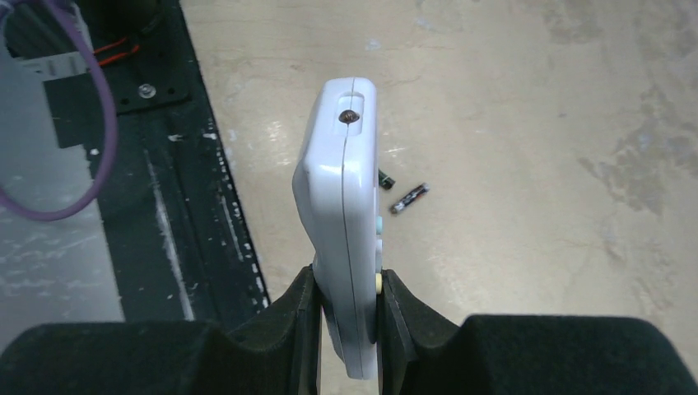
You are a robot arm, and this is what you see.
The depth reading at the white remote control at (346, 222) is 8.1 cm.
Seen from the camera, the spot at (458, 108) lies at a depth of 38.9 cm.
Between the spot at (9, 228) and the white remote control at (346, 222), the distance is 34.7 cm.
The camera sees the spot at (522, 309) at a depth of 35.2 cm.
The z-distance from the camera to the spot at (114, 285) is 29.0 cm.
